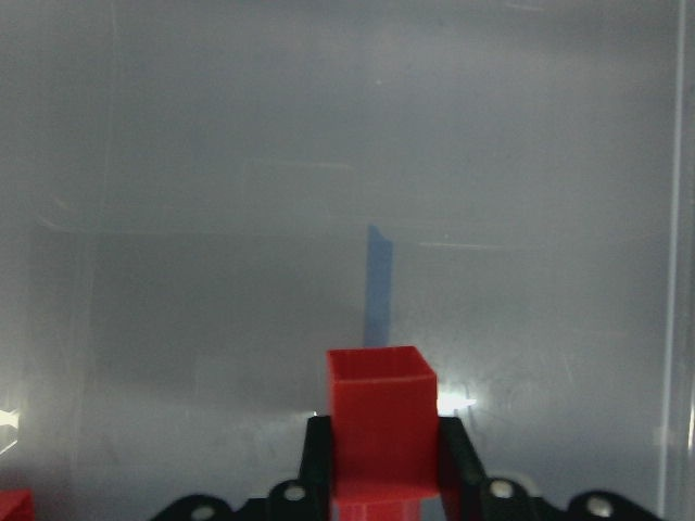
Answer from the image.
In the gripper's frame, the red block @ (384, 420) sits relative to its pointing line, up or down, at 1.4cm up.
